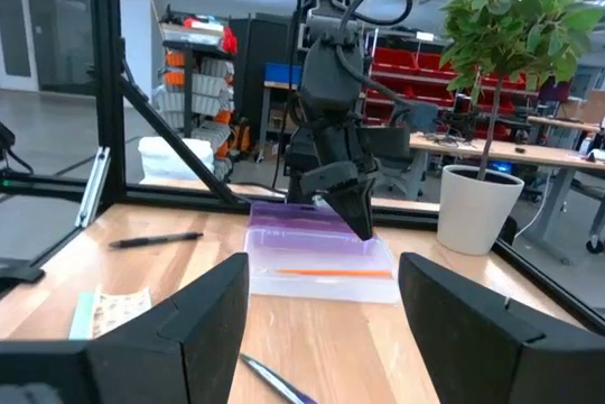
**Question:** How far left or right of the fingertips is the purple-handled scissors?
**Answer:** 0.018 meters to the left.

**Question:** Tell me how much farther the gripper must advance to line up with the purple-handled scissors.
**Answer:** 0.152 meters.

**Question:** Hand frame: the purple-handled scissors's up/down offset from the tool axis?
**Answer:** 0.212 meters down.

